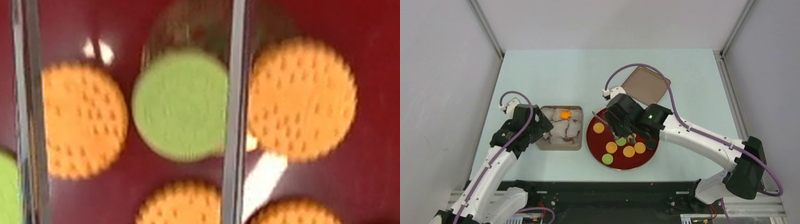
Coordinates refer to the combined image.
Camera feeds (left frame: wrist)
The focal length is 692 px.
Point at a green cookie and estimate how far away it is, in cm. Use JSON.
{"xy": [182, 103], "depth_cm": 29.0}
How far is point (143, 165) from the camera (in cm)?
30.2
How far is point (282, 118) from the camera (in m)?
0.288
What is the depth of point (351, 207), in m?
0.307
